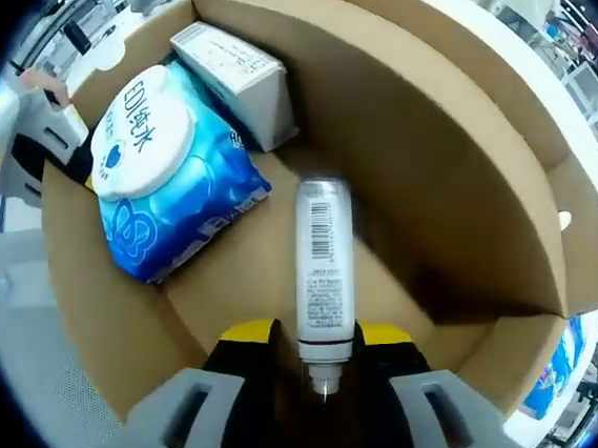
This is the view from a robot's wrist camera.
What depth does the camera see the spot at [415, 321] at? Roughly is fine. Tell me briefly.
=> The depth at the spot at [415, 321] is 115 mm.
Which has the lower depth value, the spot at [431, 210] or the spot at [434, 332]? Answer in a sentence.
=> Between the spot at [434, 332] and the spot at [431, 210], the nearer to the camera turns out to be the spot at [431, 210].
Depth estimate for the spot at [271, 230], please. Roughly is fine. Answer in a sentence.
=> The z-distance from the camera to the spot at [271, 230] is 131 mm.
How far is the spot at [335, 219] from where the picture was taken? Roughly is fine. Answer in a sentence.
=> From the viewpoint of this photo, the spot at [335, 219] is 100 mm away.
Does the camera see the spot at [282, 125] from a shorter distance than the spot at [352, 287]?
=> no
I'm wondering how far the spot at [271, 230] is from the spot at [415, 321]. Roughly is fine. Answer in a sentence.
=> The distance separating the spot at [415, 321] and the spot at [271, 230] is roughly 106 mm.
